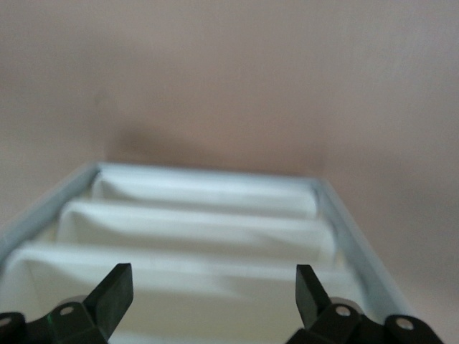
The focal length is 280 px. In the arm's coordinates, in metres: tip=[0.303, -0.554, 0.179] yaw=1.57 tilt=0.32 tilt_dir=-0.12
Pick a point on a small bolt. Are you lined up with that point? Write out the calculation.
Small bolt: at (404, 322)
Where the gripper would land: (228, 165)
Offset right in the picture ≈ 0.074 m
Offset up in the picture ≈ 0.035 m, ignoring height (the point only appears below the landing spot because of the viewpoint)
Picture right, in the arm's axes = (cos(yaw), sin(yaw)) = (cos(1.57), sin(1.57)) = (0.001, 1.000)
Picture up, in the arm's axes = (-sin(yaw), cos(yaw)) = (-1.000, 0.001)
Move = offset right × picture right + offset up × picture up = 0.074 × (0.001, 1.000) + 0.035 × (-1.000, 0.001) = (-0.035, 0.074) m
Goal = tip + move = (0.303, -0.554) + (-0.035, 0.074) = (0.268, -0.480) m
Length of the move = √((-0.035)² + 0.074²) = 0.082 m
Lined up (within 0.02 m)? 0.082 ≥ 0.02, so no
